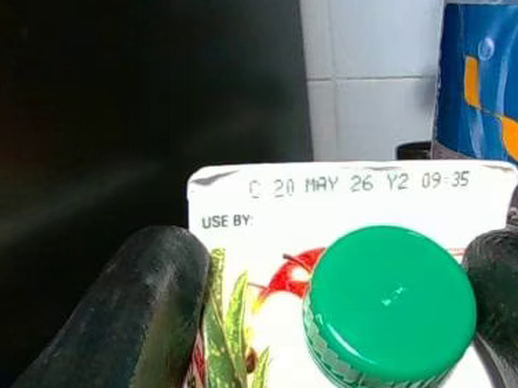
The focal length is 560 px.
<question>Reading the photo right to left like a line of Arabic text, do you come to the green cap @ 389,313 after or before the photo's centre?</question>
<answer>before</answer>
<question>If the green cap @ 389,313 swapped spots with whatever lies at the centre of the frame, would the centre item head left or right?</question>
<answer>right</answer>
